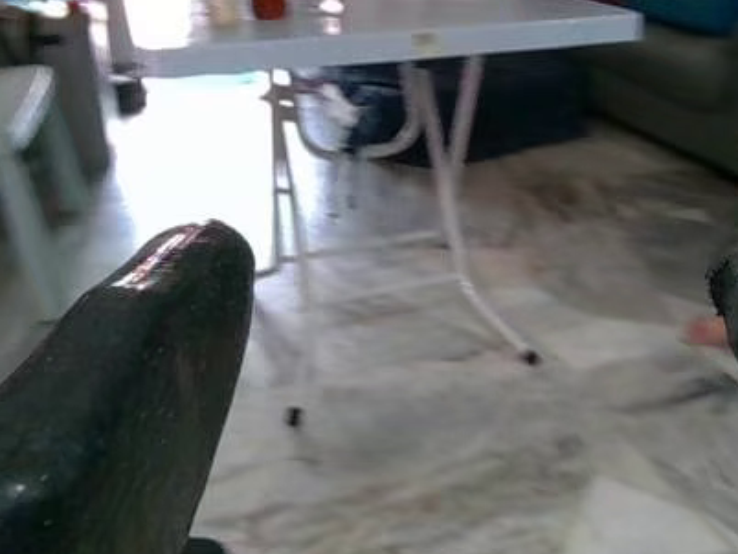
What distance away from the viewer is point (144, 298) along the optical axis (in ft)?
0.259

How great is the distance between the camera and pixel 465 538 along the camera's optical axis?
1.103 m

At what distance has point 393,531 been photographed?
1132 mm

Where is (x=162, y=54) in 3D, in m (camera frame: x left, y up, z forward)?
(0.270, 0.294, 0.984)

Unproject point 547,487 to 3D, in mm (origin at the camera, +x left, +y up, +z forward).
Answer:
(-281, -327, 1168)

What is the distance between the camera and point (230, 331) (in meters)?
0.098

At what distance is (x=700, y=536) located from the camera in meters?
1.057

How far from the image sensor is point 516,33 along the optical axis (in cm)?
107.3

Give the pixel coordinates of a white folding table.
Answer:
(406, 13)

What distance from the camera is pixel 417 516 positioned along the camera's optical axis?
1149 millimetres

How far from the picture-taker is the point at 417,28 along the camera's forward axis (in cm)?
104.4
